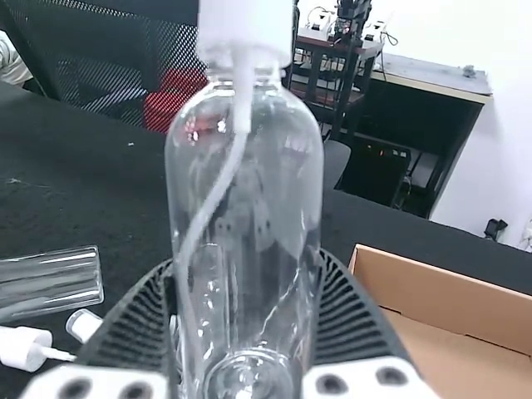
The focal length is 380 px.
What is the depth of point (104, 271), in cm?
34.2
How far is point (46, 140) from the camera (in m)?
0.561
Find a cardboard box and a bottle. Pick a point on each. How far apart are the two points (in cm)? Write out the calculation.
Cardboard box: at (464, 327), depth ≈ 34.2 cm
Bottle: at (244, 149), depth ≈ 12.1 cm
Difference in the image plane ≈ 23.1 cm
Depth difference = 34.2 - 12.1 = 22.1 cm
Total distance = sqrt(difference in the image plane^2 + depth difference^2) = sqrt(23.1^2 + 22.1^2) = 32.0 cm
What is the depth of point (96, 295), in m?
0.308
